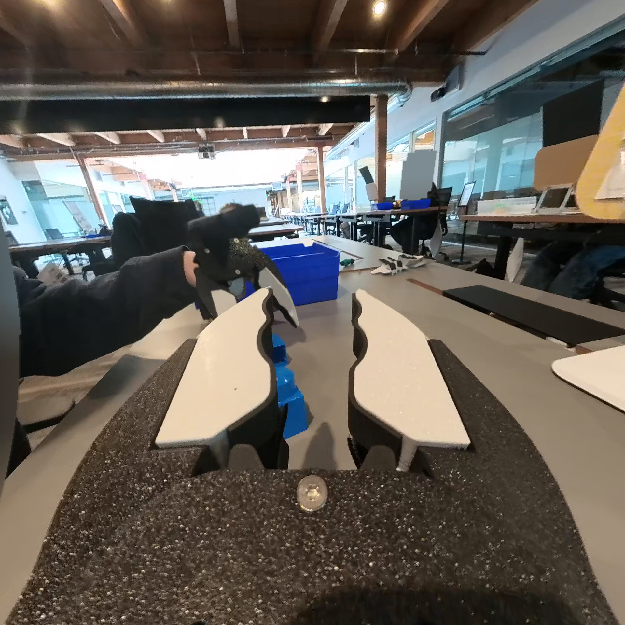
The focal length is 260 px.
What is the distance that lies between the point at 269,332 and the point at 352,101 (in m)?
6.06

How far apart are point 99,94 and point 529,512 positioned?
5640 millimetres

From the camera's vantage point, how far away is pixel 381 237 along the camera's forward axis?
4292 mm

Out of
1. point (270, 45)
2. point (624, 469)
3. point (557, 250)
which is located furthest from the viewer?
point (270, 45)

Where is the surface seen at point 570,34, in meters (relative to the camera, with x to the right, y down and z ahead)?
(2.966, -3.197, 3.011)

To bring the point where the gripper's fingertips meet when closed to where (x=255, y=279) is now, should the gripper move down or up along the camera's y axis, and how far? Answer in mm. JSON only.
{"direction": "up", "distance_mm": 35}

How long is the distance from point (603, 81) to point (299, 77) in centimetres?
410.7

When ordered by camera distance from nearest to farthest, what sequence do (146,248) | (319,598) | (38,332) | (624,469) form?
(319,598) < (624,469) < (38,332) < (146,248)

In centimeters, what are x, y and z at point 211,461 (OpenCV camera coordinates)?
(-2.4, 3.5, 6.2)

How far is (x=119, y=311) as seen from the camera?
35.1 cm

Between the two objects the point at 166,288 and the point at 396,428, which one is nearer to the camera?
the point at 396,428

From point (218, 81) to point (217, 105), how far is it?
1.711ft

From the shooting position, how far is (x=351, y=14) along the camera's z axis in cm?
359.8

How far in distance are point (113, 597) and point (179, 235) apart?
1.41 meters

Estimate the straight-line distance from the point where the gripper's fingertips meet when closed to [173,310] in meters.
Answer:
0.32

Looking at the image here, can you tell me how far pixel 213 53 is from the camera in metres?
3.70

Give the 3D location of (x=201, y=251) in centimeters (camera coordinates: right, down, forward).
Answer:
(-13.3, -7.4, 31.5)

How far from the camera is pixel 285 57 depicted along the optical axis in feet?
13.17

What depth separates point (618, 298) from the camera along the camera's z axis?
70.59 inches

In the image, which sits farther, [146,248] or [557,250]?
[557,250]

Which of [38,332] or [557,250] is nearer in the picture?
[38,332]

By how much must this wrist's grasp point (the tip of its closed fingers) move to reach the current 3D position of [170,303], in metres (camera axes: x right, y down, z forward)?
(-0.201, -0.003, 0.230)

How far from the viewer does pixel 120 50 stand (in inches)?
139.17

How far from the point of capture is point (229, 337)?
9.3 centimetres

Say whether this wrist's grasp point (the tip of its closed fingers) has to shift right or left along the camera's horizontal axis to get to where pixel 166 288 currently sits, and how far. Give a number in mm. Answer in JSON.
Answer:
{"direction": "left", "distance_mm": 202}

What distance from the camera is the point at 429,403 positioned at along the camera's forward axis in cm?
6.9

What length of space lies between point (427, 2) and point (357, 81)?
118.9 cm
